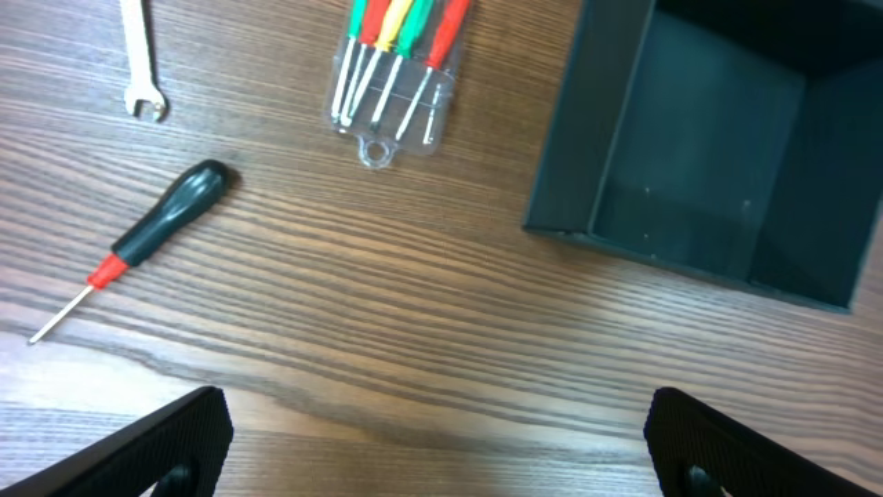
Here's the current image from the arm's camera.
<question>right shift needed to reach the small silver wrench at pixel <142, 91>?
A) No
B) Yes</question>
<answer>A)</answer>
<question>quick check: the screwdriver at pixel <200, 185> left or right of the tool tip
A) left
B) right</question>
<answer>A)</answer>
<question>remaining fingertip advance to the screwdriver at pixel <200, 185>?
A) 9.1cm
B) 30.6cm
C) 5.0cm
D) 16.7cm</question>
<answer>D)</answer>
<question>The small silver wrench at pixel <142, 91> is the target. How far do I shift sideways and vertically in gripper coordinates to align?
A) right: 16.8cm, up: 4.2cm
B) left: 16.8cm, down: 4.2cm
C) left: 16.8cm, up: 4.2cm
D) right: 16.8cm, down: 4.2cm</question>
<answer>C)</answer>
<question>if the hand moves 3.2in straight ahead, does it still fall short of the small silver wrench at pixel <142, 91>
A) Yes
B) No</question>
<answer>A)</answer>
